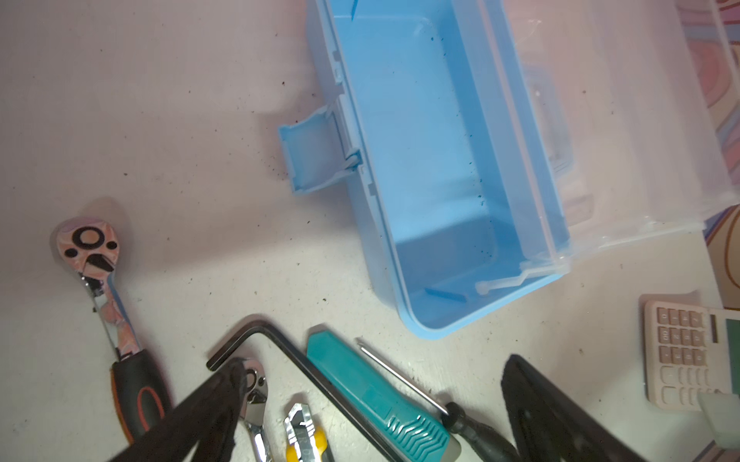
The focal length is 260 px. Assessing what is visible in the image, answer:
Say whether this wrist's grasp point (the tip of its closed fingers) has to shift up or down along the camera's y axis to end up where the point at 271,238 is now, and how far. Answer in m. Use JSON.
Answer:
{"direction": "up", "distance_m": 0.043}

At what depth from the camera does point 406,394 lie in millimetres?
224

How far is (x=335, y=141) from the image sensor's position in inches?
7.08

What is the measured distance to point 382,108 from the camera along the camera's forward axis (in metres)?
0.245

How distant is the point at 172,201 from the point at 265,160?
70 millimetres

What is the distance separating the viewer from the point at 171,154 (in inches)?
7.40

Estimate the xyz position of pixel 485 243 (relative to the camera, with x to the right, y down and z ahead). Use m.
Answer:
(0.115, 0.016, 0.265)

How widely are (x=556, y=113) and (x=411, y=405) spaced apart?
1.163ft

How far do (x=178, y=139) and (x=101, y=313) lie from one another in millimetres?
117

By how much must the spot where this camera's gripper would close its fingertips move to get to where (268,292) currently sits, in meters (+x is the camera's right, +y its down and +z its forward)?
(-0.079, -0.004, 0.104)

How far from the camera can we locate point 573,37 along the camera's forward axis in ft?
1.165

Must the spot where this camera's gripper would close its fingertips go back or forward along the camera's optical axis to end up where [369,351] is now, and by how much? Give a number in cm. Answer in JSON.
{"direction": "forward", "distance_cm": 11.9}

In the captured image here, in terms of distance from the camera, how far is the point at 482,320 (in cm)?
25.6

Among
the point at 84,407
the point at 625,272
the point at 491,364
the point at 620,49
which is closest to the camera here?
the point at 84,407

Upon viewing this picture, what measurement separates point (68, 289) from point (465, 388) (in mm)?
307

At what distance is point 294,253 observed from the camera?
20.7 cm

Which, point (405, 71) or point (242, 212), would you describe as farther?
point (405, 71)

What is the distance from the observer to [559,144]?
321mm

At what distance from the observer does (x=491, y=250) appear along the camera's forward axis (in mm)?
266

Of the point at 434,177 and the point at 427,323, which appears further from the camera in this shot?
the point at 434,177

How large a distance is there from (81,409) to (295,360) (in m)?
0.125

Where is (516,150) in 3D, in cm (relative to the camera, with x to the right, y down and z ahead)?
(9.4, -4.7, 17.0)

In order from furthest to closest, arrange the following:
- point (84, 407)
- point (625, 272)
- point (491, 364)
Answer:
point (625, 272)
point (491, 364)
point (84, 407)

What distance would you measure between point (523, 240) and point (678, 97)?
0.511 m

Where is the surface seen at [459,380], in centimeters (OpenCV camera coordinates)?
(8.1, 13.4, 24.1)

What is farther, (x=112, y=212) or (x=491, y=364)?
(x=491, y=364)

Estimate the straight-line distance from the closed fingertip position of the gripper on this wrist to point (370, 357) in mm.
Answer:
127
